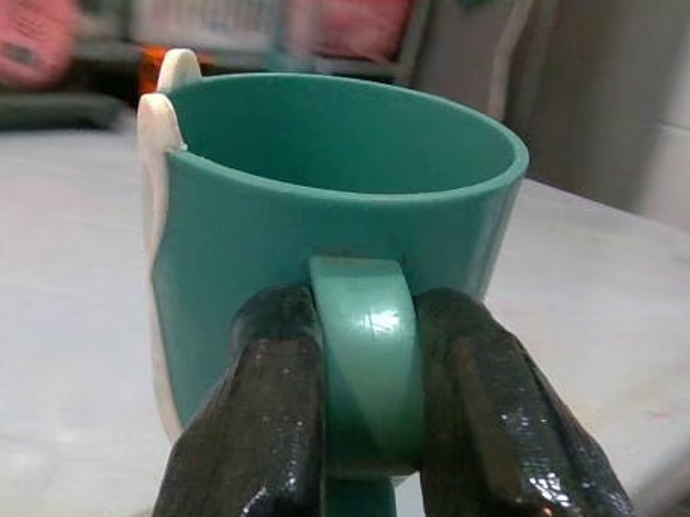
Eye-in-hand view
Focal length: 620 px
| camera distance difference the teal mug at (337,223) vs point (455,396) (cm) | 2.6 |
| point (463,310) depth estimate (cm) | 8.4 |
| point (302,387) depth (cm) | 6.7 |
| line length point (381,461) to point (507,404) (cm) | 2.1 |
| point (381,461) depth estimate (cm) | 7.9 |
| point (507,404) depth (from camera) (cm) | 6.6 |
| distance between the teal mug at (337,223) and point (455,396) (cm) | 3.5 |
